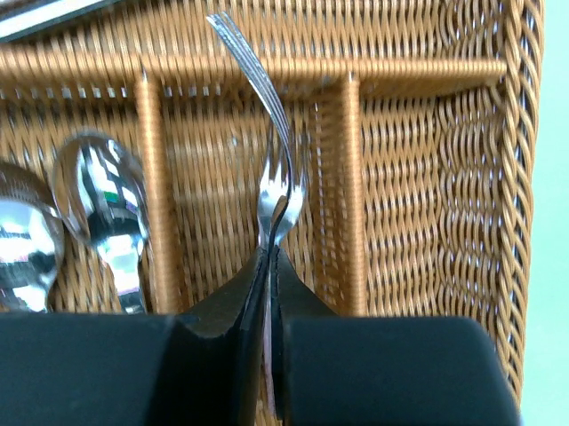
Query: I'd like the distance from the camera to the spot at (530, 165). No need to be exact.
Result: Maybe 0.18 meters.
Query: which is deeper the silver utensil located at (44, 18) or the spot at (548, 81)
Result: The spot at (548, 81) is the farther one.
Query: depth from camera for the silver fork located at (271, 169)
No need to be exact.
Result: 0.19 meters.
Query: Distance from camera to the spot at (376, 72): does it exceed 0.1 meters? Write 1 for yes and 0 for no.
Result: 1
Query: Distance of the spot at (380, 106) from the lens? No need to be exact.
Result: The spot at (380, 106) sits about 0.21 meters away.
